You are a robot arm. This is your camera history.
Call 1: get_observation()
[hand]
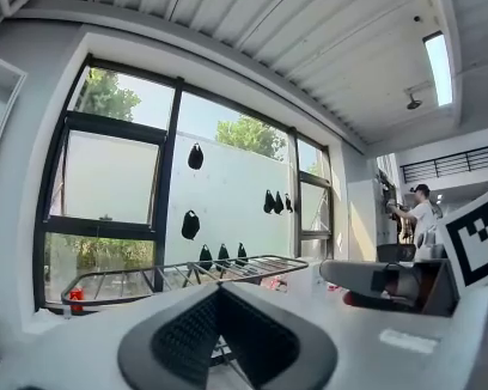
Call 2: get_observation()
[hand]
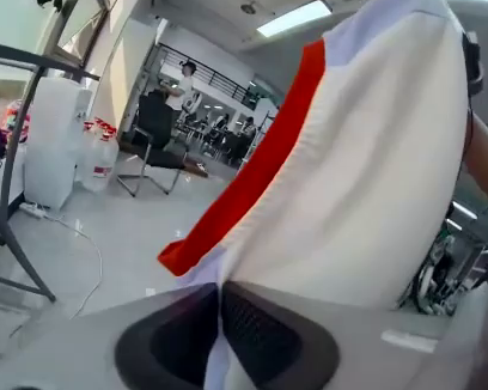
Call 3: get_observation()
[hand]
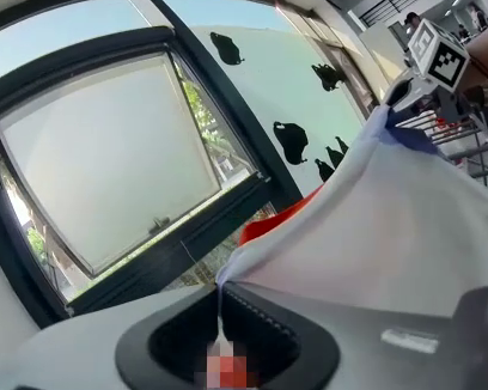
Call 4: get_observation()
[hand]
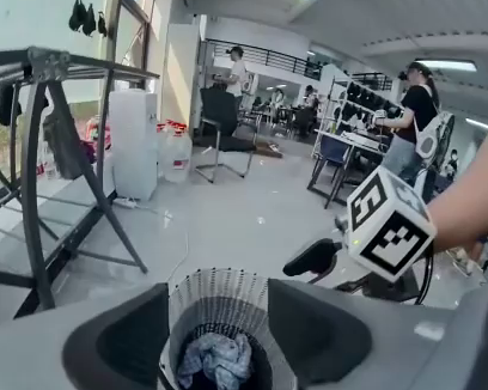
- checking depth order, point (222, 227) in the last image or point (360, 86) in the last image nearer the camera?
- point (222, 227) in the last image
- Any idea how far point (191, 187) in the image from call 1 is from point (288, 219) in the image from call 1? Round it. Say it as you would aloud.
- four feet
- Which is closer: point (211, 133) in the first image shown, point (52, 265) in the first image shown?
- point (52, 265) in the first image shown
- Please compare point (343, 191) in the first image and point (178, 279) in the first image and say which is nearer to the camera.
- point (178, 279) in the first image
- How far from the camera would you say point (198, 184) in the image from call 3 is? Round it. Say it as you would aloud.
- three feet
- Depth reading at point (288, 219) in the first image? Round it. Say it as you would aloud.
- eight feet
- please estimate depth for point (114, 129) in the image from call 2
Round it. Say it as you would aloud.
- five feet
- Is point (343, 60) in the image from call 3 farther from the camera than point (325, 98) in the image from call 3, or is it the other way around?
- point (343, 60) in the image from call 3
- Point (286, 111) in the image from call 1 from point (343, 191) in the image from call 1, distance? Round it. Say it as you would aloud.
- five feet
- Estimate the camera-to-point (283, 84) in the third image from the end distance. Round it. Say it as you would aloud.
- thirteen feet
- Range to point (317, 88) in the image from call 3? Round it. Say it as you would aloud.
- four feet
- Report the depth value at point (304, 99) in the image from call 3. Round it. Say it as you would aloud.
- four feet
